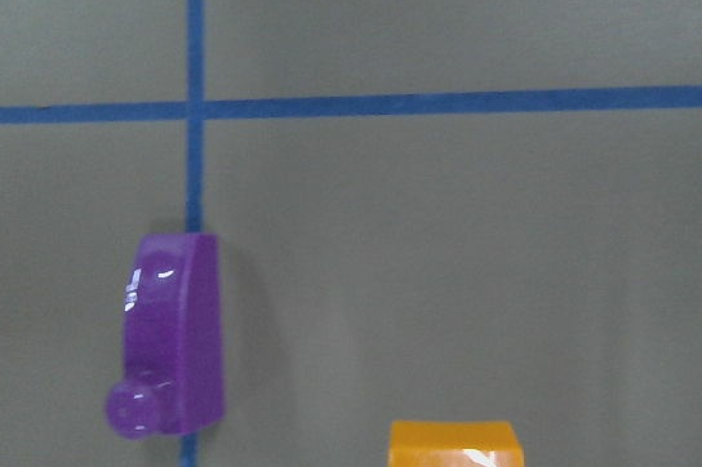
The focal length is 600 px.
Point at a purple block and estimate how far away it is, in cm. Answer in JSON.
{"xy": [168, 394], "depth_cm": 27.4}
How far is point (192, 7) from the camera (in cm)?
31.4
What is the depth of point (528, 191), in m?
0.28
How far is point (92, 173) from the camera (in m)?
0.33
